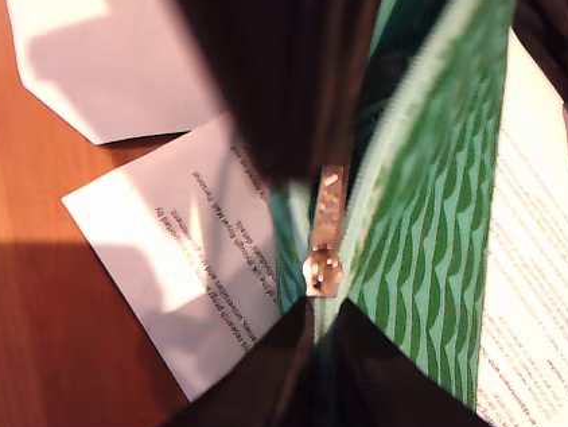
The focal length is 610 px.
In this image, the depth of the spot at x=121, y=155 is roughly 0.249 m.
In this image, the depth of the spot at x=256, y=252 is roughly 0.253 m.
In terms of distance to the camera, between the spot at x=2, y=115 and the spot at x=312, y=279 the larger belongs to the spot at x=2, y=115.
